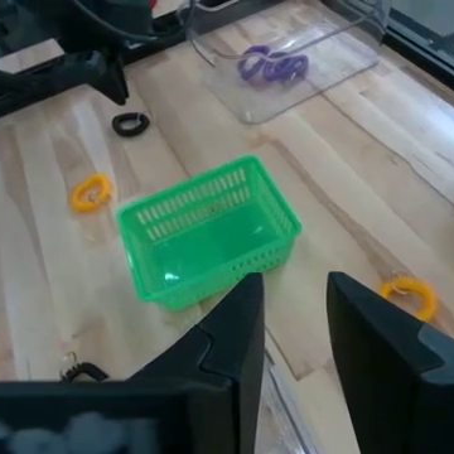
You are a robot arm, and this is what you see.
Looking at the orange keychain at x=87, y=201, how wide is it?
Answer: 5.3 centimeters.
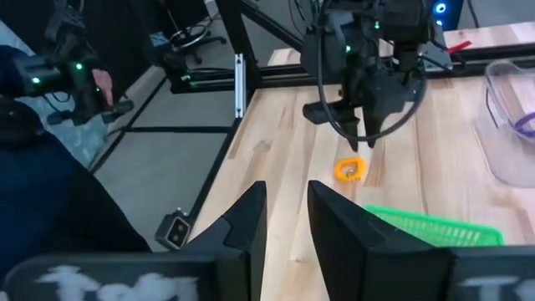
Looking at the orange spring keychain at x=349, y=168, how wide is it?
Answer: 5.2 centimeters.
